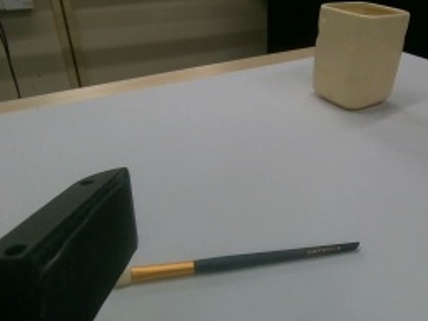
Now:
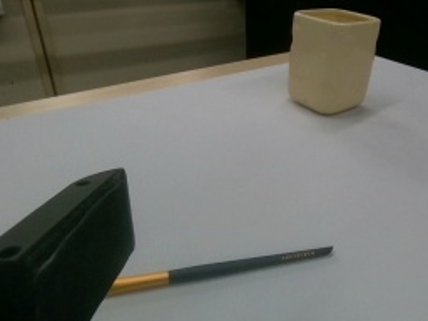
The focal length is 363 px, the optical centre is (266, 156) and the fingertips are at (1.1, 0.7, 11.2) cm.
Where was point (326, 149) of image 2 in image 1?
[351, 144]
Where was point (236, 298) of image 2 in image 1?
[261, 290]
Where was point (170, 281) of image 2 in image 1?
[195, 271]
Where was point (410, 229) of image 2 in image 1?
out of view
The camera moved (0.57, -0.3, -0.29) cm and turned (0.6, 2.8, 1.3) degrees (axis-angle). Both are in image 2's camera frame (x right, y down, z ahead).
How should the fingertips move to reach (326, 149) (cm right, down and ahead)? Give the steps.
In image 1: (351, 144)
Lens distortion: small
Corrected for the turn = (351, 144) rotated by (-0.6, -2.8, -1.3) degrees = (332, 146)
Shift in x = 332 - 326 = 6 px, too small to triangulate
Depth by eye ≈ 37.3 cm
Right of the camera = (x - centre x) · depth / focal length = (326 - 266) · 37.3 / 363 = 6.2 cm
Down from the camera = (y - centre y) · depth / focal length = (149 - 156) · 37.3 / 363 = -0.7 cm
From the fingertips = (right, down, depth) - fingertips = (6.2, -0.7, 37.3) - (1.1, 0.7, 11.2) = (5.1, -1.4, 26.1) cm
Would the fingertips close on that exact spot? no
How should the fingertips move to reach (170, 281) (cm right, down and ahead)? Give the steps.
In image 1: (195, 271)
Lens distortion: small
Corrected for the turn = (195, 271) rotated by (-0.6, -2.8, -1.3) degrees = (179, 278)
Shift in x = 179 - 170 = 9 px, too small to triangulate
Depth by eye ≈ 21.6 cm
Right of the camera = (x - centre x) · depth / focal length = (170 - 266) · 21.6 / 363 = -5.7 cm
Down from the camera = (y - centre y) · depth / focal length = (281 - 156) · 21.6 / 363 = 7.4 cm
From the fingertips = (right, down, depth) - fingertips = (-5.7, 7.4, 21.6) - (1.1, 0.7, 11.2) = (-6.8, 6.7, 10.4) cm
Would the fingertips close on that exact spot? no
